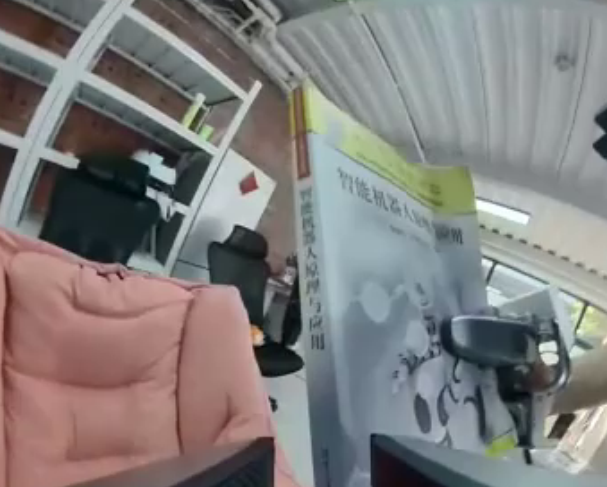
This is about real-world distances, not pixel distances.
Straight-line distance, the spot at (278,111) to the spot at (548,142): 8.5 ft.
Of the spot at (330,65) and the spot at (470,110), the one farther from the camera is the spot at (330,65).
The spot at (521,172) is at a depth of 7.8 ft.
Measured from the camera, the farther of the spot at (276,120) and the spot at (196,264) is the spot at (276,120).
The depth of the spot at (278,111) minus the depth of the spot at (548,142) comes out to 3.2 ft.
